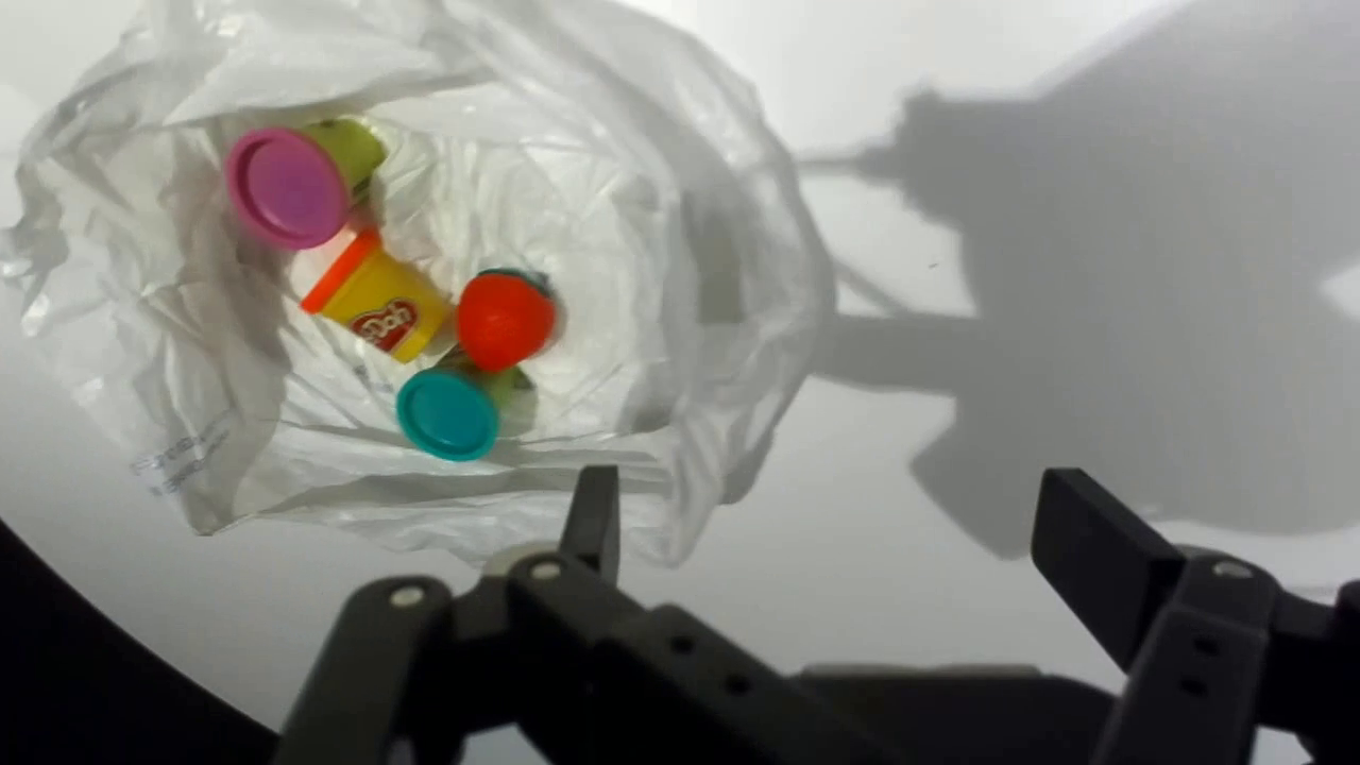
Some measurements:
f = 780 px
[request] Can you estimate how wide the teal lid actually is? Measure in centimetres. A rough figure will do.
[reply] I'd say 5 centimetres.
[request] width check, the yellow tub vs 12 centimetres: is it wider
Answer yes or no.
[reply] no
[request] What is the true 3D distance from the teal lid near (446, 414) to the yellow tub near (398, 289)? Measure in centimetres. A rough figure will do.
[reply] Around 6 centimetres.
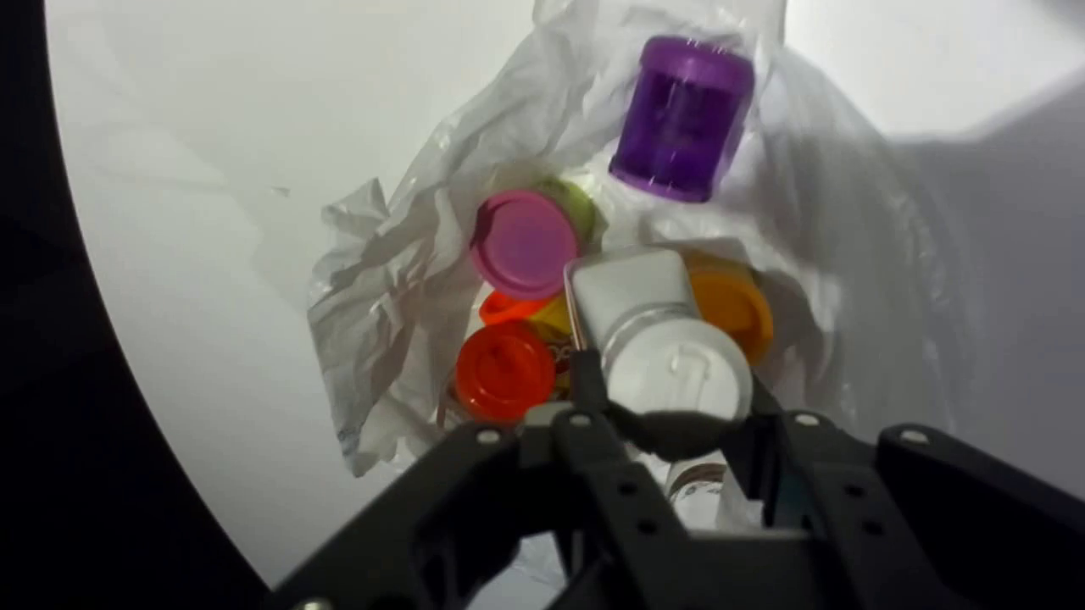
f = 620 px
[request] Can you estimate how wide the purple tub actually is? Measure in centimetres. A rough figure will do.
[reply] I'd say 5 centimetres.
[request] What is the true 3D distance from the white bottle near (631, 285) to the purple tub near (682, 128)? Measure in centimetres. A rough figure will do.
[reply] Around 10 centimetres.
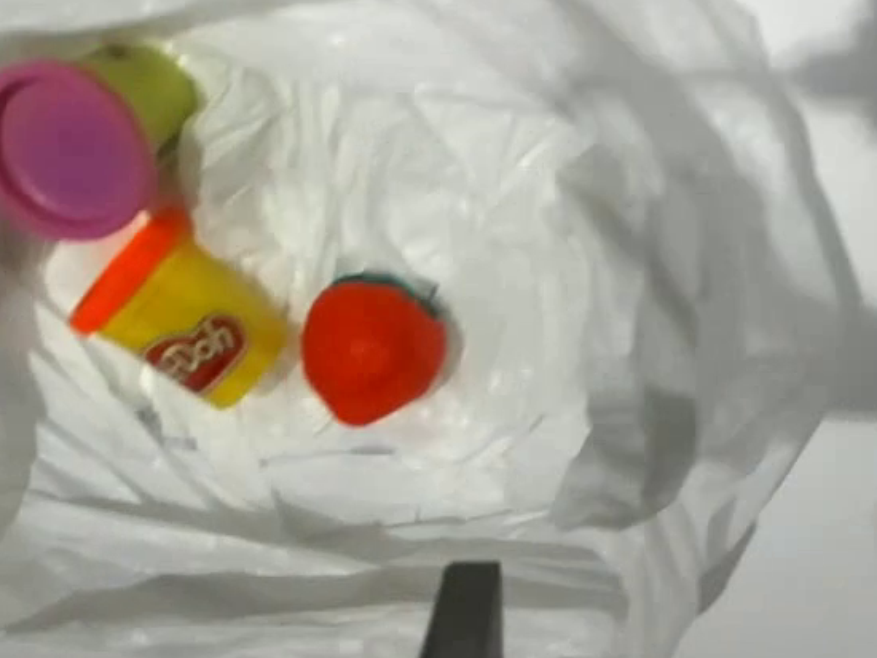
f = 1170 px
[request] Can you estimate how wide the red strawberry actually is? Measure in centimetres. A rough figure will do.
[reply] I'd say 5 centimetres.
[request] What is the true 3D distance from the red strawberry near (373, 352) to the magenta-lidded tub near (74, 147)? Measure in centimetres. A rough figure will do.
[reply] Around 10 centimetres.
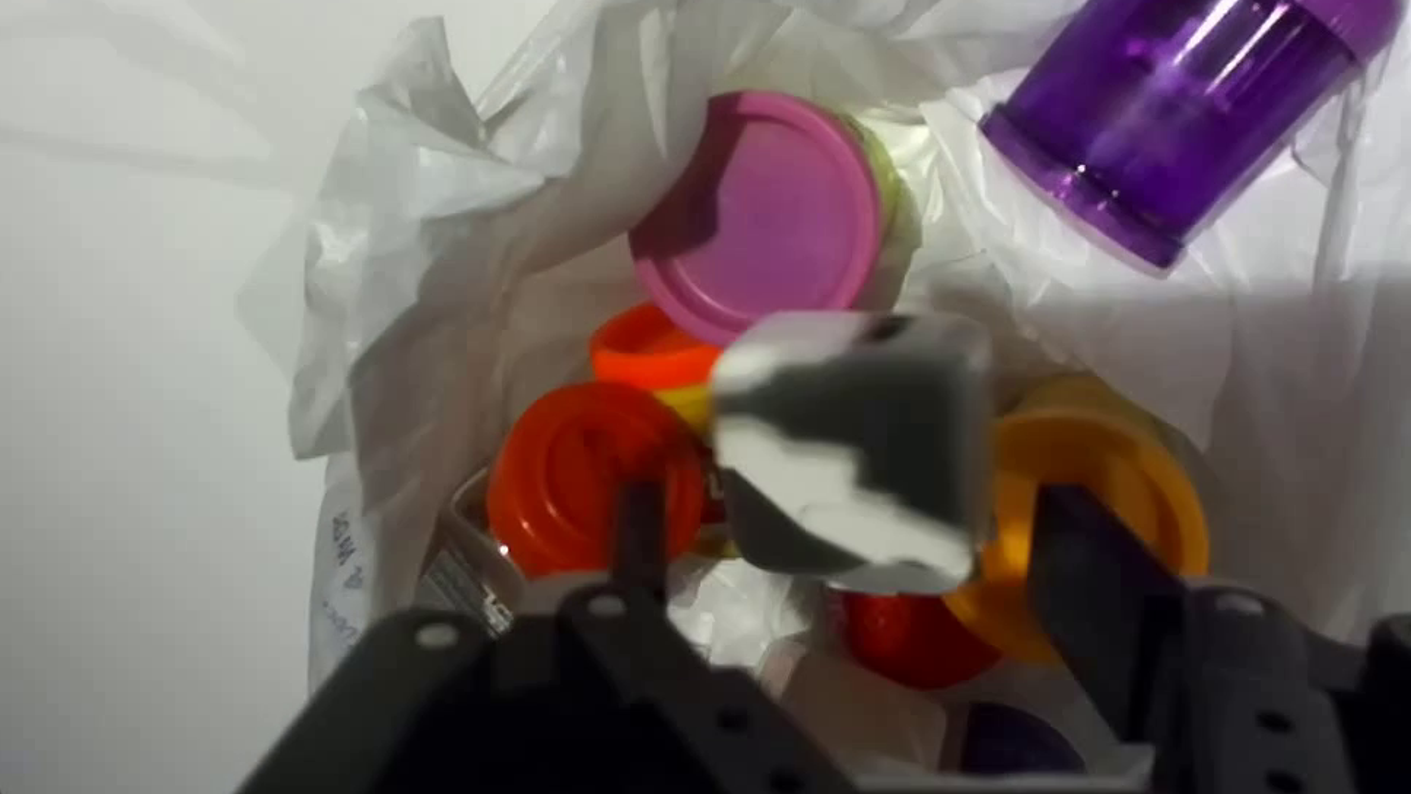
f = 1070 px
[request] What is the true 3D distance from the pink-lidded tub near (763, 222) to the purple jar near (1194, 69)? Measure in centimetres. A rough figure will do.
[reply] Around 8 centimetres.
